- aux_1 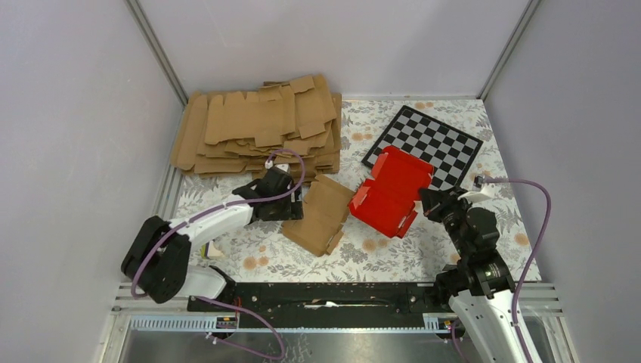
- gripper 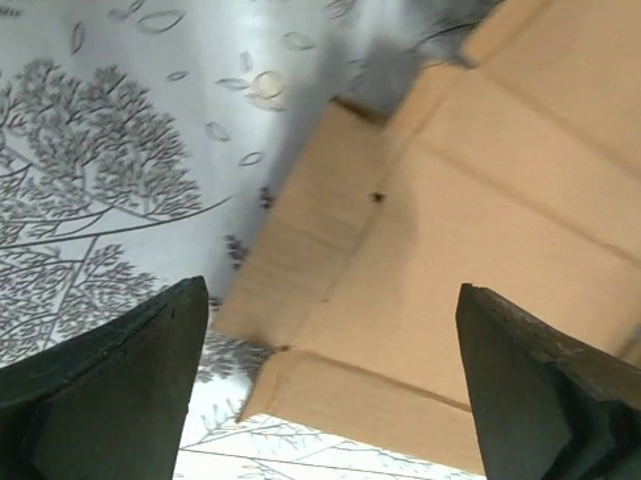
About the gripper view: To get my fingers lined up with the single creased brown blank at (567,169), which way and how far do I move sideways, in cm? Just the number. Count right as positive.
7.4
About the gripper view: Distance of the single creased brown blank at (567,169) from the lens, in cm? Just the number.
17.7
